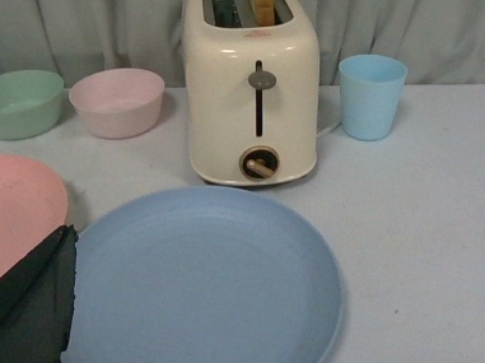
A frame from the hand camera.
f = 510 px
Along the horizontal axis, is the end effector right of the blue plate at x=209, y=292? True or false?
Answer:
True
Given the location of the cream toaster at x=251, y=75, what camera-frame translation (left/right, up/down, forward/back) would bring the blue plate at x=209, y=292 to it? (in inches) Use signs: + is right and up and forward.
Answer:
(1.4, 6.9, 1.5)
